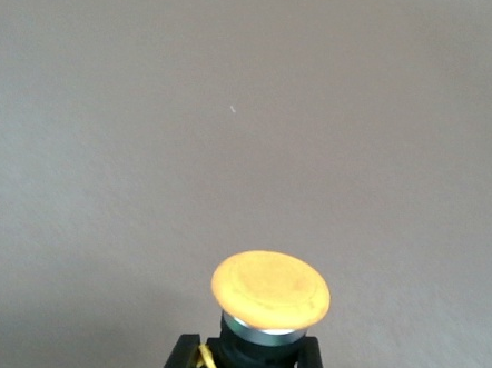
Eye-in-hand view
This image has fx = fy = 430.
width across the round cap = 3.7 centimeters
